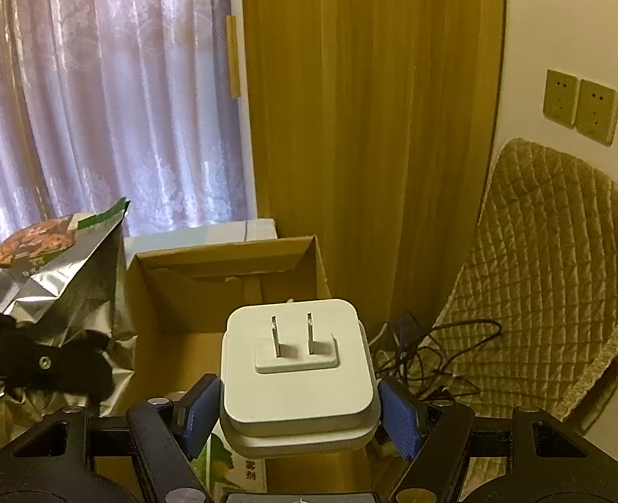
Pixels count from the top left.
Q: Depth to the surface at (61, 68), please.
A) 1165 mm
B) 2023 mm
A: A
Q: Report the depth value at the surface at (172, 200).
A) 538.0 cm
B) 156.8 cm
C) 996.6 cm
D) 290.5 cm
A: B
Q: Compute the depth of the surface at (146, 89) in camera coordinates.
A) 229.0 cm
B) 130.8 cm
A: B
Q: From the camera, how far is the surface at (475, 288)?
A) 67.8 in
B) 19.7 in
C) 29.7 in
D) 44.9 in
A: C
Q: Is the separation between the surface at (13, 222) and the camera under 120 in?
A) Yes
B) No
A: A
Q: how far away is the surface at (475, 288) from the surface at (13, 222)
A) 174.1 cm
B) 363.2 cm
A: A
